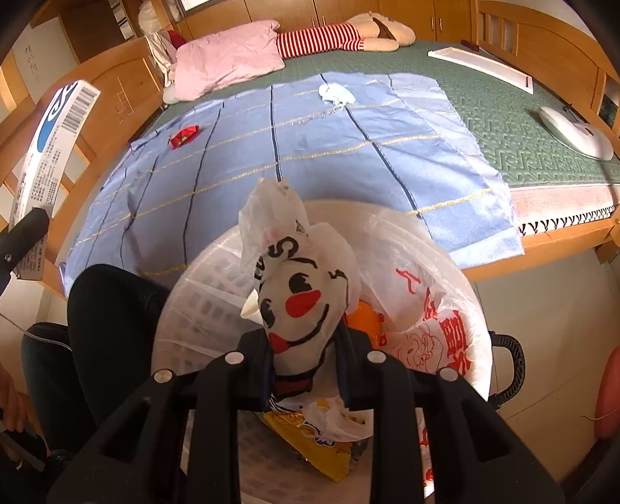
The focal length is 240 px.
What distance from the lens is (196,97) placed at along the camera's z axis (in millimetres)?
800

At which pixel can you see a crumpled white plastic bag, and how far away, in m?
[302,287], 0.091 m

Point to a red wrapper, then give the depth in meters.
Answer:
(185, 135), 0.508 meters

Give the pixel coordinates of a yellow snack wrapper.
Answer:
[310, 447]

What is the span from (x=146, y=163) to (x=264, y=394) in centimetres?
72.1

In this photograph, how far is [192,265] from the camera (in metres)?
0.229

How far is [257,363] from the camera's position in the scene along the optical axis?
0.075 metres

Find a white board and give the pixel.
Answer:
[482, 64]

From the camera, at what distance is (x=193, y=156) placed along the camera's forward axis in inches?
18.95

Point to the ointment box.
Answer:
(52, 142)

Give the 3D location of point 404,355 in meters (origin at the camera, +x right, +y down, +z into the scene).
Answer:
(0.098, 0.107, 0.221)

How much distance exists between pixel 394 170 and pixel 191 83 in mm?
971

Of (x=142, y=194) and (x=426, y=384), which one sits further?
(x=142, y=194)

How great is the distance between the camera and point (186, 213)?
1.218 feet

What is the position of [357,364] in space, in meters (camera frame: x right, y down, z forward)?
(0.016, 0.037, 0.073)

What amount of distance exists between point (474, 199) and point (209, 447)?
367 millimetres

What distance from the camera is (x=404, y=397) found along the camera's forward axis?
55 mm

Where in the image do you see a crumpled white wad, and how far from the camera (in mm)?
(336,94), 450 mm

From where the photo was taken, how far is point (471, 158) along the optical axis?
12.14 inches

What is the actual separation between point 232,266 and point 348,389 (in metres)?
0.205

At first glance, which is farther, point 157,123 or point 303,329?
point 157,123

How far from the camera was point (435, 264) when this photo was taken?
0.494 feet
